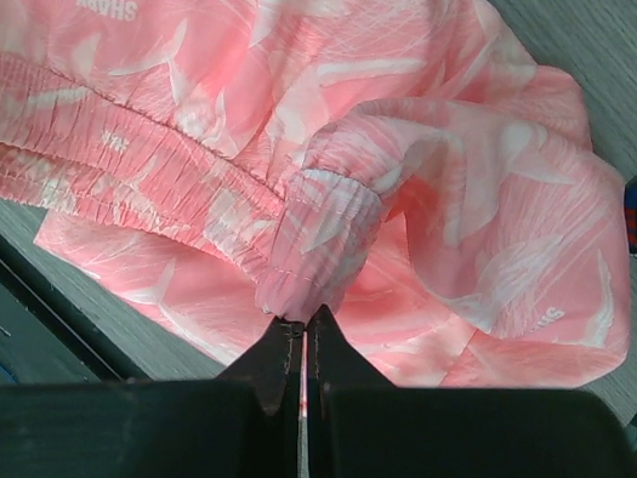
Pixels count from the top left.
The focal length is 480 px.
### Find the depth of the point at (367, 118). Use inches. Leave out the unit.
5.3

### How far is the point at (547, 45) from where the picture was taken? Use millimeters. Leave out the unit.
226

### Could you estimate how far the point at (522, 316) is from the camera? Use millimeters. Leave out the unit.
178

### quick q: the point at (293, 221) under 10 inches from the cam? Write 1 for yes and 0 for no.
1

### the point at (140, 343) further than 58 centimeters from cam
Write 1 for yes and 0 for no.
0

